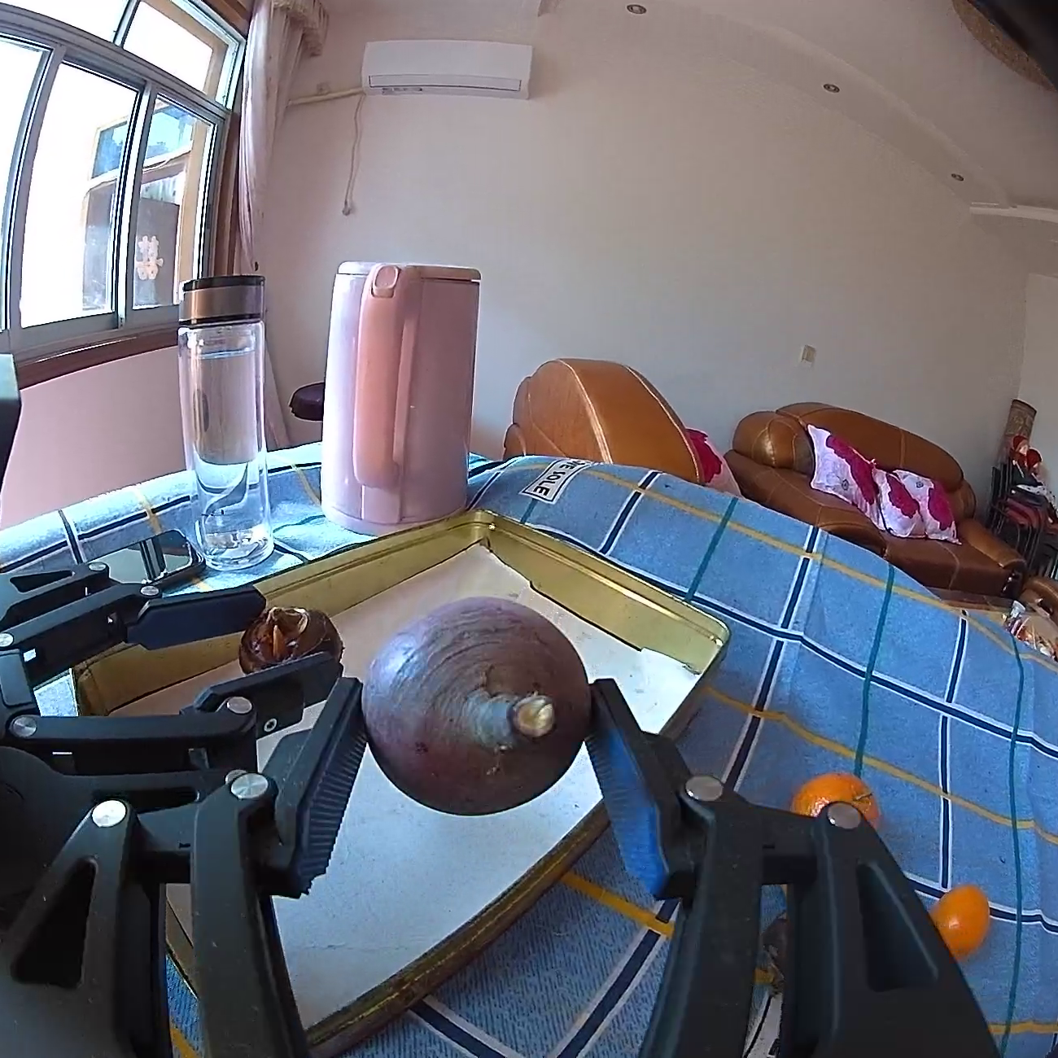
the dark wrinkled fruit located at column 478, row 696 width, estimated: 0.05 m
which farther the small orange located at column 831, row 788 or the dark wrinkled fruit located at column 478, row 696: the small orange
